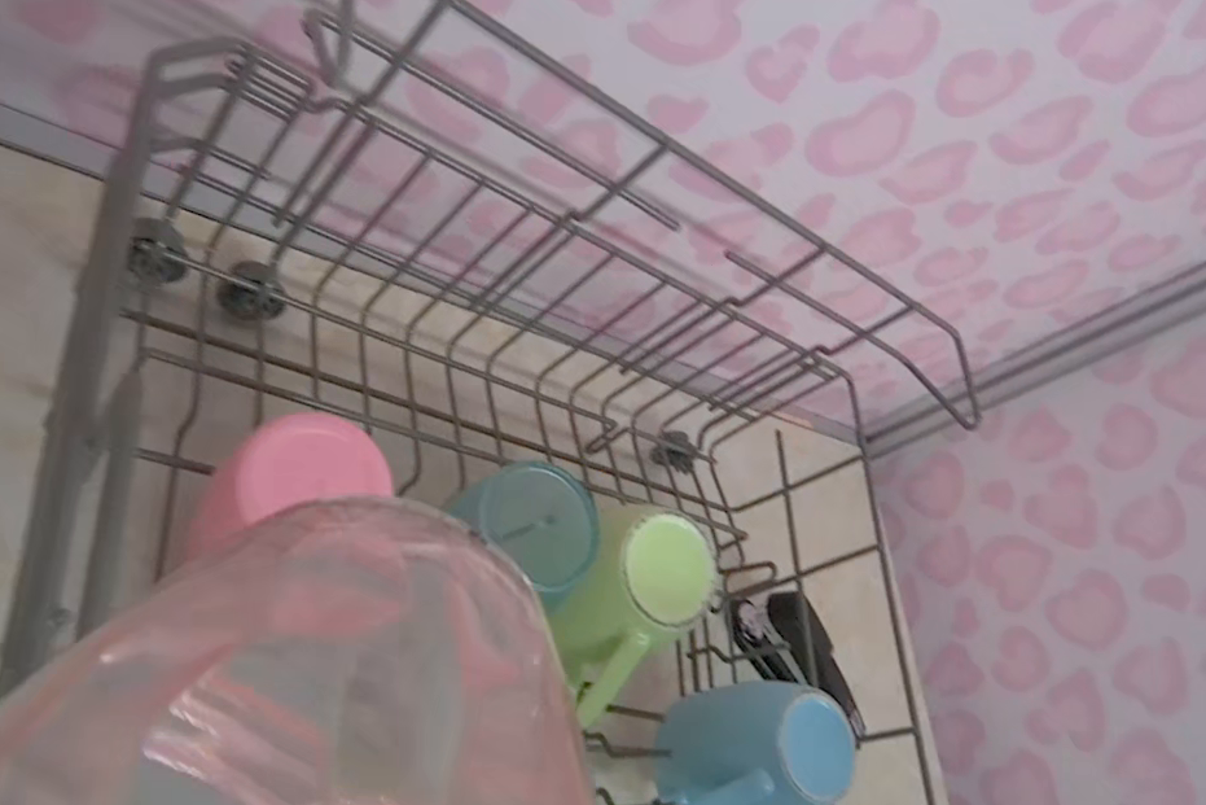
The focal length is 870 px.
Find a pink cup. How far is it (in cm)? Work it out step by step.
Location: (306, 458)
Edge pixels: (200, 500), (375, 443)
Span in pixels = sqrt((375 - 200)**2 + (500 - 443)**2) = 184 px
True span ~ 6.8 cm
Depth = focal length * true span / span in pixels = 870 * 6.8 / 184 = 32.2 cm
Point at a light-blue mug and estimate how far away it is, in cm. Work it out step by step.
Location: (755, 744)
Edge pixels: (657, 767), (854, 747)
Span in pixels = sqrt((854 - 657)**2 + (767 - 747)**2) = 198 px
True span ~ 11.6 cm
Depth = focal length * true span / span in pixels = 870 * 11.6 / 198 = 51.0 cm
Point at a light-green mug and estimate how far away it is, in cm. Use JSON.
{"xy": [635, 604], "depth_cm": 42.7}
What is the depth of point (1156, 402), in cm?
81.3
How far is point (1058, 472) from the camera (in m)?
0.869
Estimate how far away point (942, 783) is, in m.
0.852
